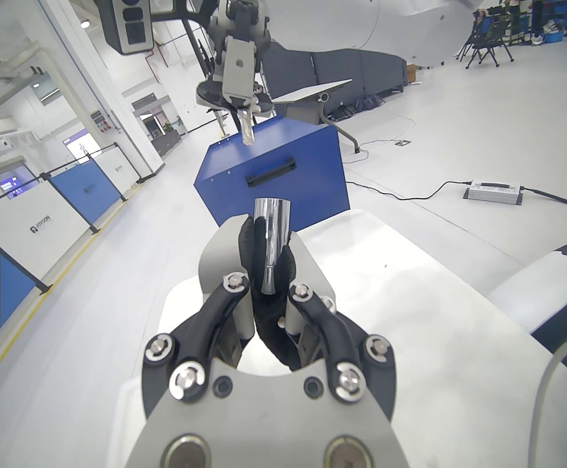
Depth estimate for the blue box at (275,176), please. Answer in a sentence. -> Relative to the camera, the blue box at (275,176) sits at a depth of 22.3 in.
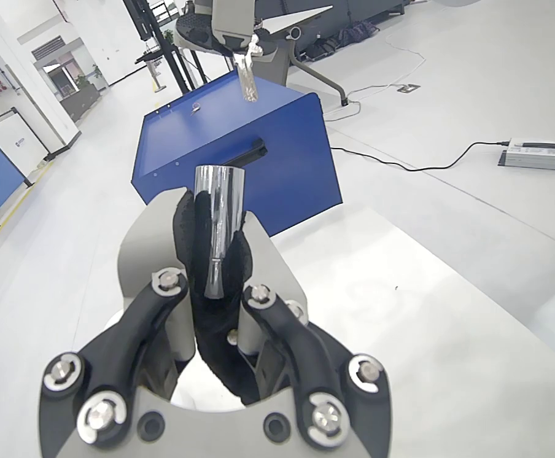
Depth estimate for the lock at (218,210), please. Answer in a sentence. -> Relative to the camera, the lock at (218,210) sits at a depth of 4.2 in.
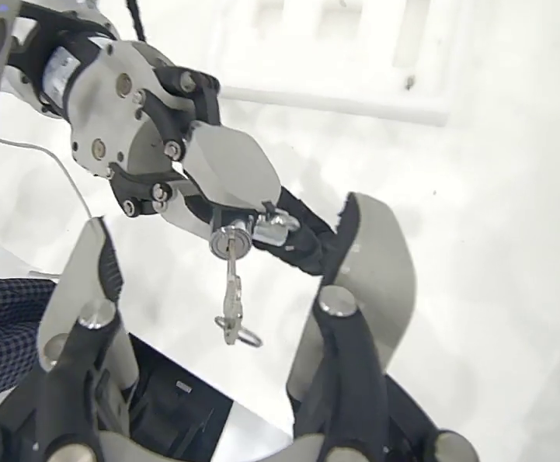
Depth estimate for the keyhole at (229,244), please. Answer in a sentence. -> Relative to the camera, the keyhole at (229,244) sits at a depth of 6.7 in.
